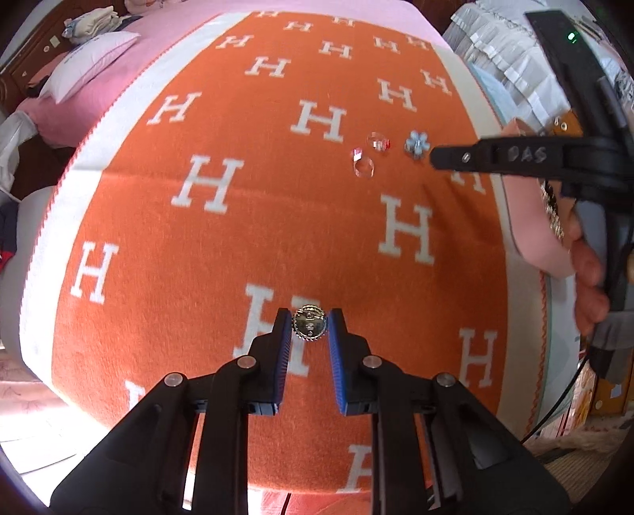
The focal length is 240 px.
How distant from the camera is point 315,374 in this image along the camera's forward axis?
0.137 metres

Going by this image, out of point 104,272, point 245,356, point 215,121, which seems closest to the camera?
point 245,356

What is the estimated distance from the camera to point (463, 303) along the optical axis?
0.162 metres

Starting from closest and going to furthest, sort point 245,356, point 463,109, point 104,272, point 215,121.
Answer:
point 245,356 → point 104,272 → point 215,121 → point 463,109

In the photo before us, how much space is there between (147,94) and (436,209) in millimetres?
351

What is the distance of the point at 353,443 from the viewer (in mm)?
122

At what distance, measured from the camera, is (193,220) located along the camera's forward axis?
0.160 meters

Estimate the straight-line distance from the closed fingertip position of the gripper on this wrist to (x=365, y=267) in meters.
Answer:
0.054

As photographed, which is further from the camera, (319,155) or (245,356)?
(319,155)

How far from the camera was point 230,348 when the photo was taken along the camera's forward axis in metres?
0.136

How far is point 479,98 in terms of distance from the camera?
306mm

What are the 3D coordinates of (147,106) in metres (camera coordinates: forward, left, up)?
(0.196, 0.192, 0.169)

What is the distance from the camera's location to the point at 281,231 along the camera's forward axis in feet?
0.540

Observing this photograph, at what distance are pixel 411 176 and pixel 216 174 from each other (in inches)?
6.48

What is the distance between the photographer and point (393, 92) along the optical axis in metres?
0.243

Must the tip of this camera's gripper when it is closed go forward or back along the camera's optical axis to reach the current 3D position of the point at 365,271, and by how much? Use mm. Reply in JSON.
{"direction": "forward", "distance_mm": 31}

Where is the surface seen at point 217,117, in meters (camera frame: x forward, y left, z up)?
(0.195, 0.091, 0.128)

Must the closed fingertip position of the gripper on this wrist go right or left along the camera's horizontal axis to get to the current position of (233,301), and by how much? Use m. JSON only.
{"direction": "left", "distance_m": 0.050}

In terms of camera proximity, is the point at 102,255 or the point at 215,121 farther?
the point at 215,121

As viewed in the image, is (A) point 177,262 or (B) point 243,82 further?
(B) point 243,82

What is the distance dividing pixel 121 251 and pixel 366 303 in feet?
0.607

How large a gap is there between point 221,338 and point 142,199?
0.128 m

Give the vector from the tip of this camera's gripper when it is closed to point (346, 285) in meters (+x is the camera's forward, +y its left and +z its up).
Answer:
(0.027, -0.022, 0.013)

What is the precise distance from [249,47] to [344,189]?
0.279 m

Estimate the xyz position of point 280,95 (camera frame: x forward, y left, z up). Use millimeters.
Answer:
(214, 33, 162)

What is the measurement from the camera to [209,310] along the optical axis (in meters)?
0.142

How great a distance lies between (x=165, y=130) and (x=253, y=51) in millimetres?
180
